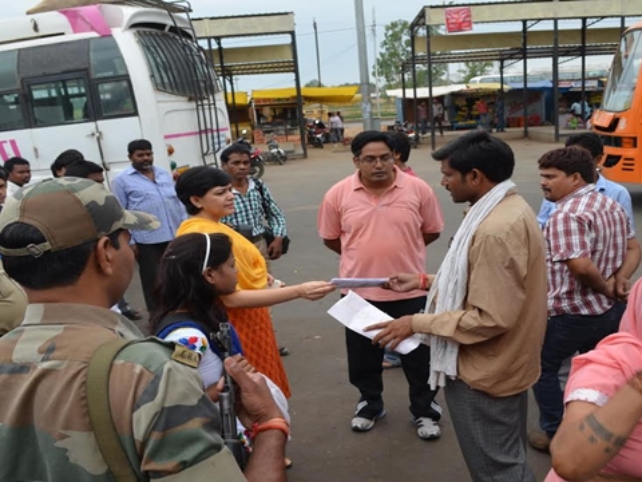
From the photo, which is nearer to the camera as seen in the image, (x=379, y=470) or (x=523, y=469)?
(x=523, y=469)

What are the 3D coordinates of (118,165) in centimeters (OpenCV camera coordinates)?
(-272, -102, 792)

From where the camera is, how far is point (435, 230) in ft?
11.5

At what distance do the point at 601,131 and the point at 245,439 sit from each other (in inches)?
359

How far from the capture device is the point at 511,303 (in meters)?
2.04

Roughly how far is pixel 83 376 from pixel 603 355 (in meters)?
1.35

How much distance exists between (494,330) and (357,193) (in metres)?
1.48

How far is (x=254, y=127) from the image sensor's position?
28.3 m

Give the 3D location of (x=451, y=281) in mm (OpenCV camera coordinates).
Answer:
(488, 153, 2190)

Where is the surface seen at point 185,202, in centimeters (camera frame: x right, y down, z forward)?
(-69, -19, 298)

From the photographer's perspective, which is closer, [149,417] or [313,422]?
[149,417]

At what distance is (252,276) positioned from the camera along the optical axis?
2.72 m

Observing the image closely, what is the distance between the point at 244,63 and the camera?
2083 centimetres

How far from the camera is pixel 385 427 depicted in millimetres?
3504

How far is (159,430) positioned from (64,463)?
0.67 ft

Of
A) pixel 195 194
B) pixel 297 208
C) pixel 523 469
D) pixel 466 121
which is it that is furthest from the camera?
pixel 466 121

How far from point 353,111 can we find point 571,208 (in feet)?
174

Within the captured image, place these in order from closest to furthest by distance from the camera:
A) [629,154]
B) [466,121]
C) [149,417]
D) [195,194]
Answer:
[149,417] < [195,194] < [629,154] < [466,121]

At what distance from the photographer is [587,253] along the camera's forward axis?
2.70 meters

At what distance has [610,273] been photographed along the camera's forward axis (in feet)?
9.25

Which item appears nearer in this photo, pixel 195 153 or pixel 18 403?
pixel 18 403

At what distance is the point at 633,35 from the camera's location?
9054 millimetres

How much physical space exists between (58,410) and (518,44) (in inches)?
863
